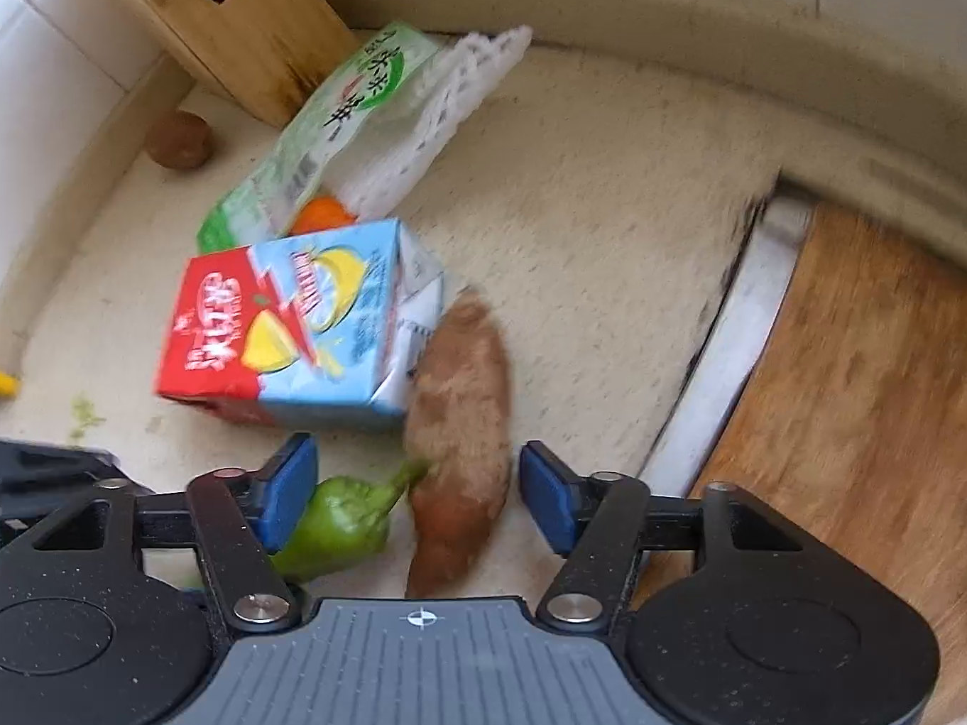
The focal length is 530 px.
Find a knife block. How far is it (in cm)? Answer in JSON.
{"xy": [266, 45], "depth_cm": 26.2}
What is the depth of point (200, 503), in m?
0.083
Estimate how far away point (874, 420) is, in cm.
9.7
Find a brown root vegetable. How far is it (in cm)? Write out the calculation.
Pixel: (459, 407)
Edges: (405, 444), (509, 443)
Span in the image = √((509 - 405)² + (444 - 443)²) = 104 px
Real span ≈ 2.9 cm
Distance from the camera = focal length · real span / span in the image = 530 · 2.9 / 104 = 14.8 cm
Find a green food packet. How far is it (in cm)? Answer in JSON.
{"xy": [258, 212], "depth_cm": 24.9}
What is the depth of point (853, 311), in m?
0.108
